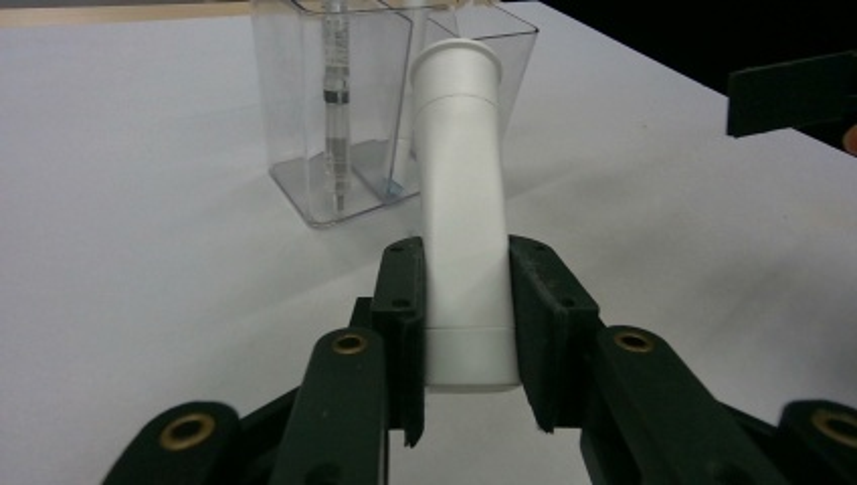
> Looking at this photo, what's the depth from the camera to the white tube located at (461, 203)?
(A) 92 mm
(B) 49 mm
(A)
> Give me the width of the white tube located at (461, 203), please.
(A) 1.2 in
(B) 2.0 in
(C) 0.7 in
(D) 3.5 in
(C)
